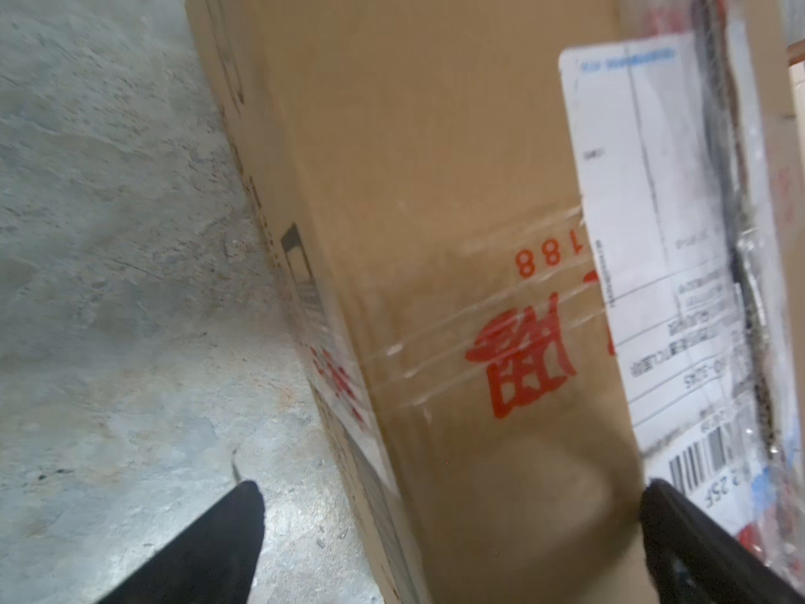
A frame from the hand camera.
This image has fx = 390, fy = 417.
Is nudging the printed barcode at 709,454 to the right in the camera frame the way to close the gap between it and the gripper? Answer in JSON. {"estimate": "no"}
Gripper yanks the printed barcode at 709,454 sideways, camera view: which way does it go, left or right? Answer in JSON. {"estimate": "left"}
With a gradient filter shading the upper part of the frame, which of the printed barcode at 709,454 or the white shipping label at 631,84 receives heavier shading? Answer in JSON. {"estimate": "the white shipping label"}
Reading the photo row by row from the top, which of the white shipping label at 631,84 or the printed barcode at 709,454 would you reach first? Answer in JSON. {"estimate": "the white shipping label"}
